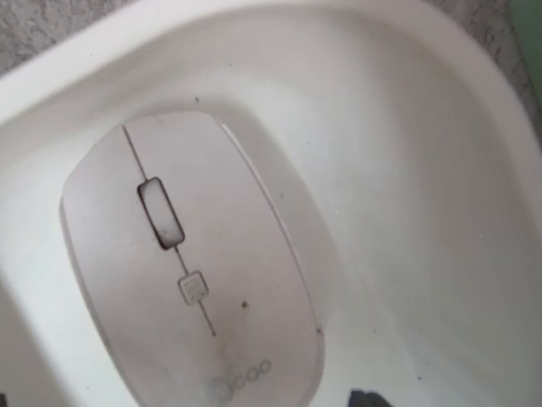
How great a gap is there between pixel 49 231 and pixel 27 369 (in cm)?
4.5

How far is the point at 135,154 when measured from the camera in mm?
123

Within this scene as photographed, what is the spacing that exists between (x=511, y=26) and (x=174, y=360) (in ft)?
0.492

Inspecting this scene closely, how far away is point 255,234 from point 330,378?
0.059 m

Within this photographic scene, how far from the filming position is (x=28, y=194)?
12.0cm

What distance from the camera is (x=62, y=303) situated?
0.428ft

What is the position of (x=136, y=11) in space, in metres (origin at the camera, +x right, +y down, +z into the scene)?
(-0.019, -0.025, 0.057)

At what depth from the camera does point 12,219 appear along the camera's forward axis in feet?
0.395

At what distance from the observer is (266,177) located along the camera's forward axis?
139 mm

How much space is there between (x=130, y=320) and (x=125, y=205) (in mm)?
36

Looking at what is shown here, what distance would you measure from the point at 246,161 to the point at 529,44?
0.096 meters

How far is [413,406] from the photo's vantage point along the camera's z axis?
17.4cm

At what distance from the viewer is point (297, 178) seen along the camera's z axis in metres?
0.142

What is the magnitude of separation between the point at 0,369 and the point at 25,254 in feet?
0.125

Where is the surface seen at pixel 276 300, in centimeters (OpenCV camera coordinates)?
(0.0, 3.0, 14.9)

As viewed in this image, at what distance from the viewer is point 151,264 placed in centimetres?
13.3

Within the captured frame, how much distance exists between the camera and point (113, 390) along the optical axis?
143mm

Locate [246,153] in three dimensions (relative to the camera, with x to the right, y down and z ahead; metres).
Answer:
(-0.009, -0.015, 0.135)
